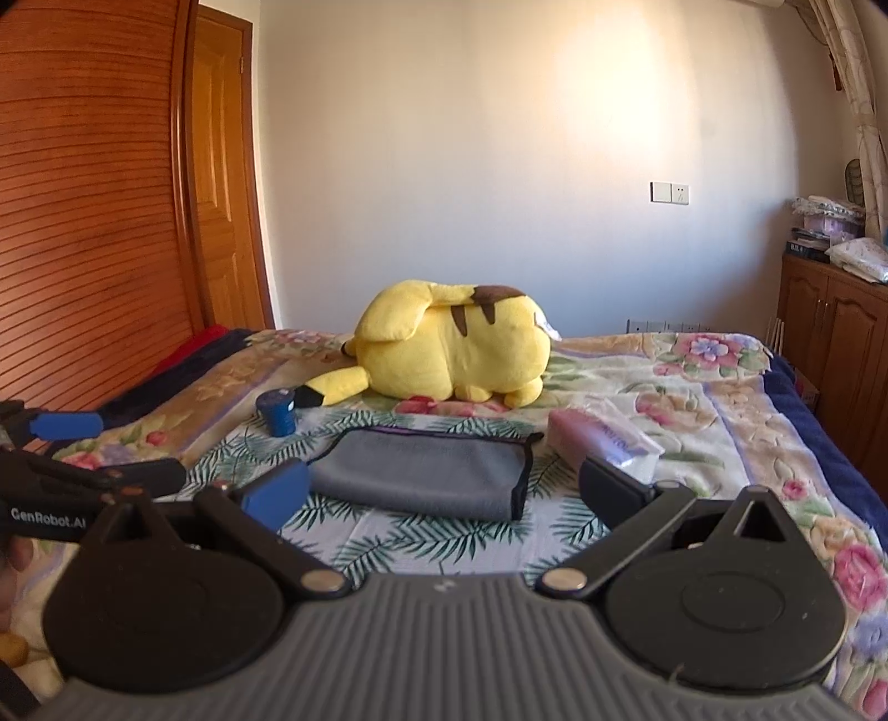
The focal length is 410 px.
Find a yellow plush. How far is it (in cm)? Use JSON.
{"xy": [436, 341], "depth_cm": 77.1}
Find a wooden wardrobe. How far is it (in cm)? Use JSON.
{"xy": [109, 276], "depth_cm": 68.2}
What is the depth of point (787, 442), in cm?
52.4
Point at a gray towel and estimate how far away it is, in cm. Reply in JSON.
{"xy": [393, 469], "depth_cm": 54.6}
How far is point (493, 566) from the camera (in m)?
0.39
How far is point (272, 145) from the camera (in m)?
1.73
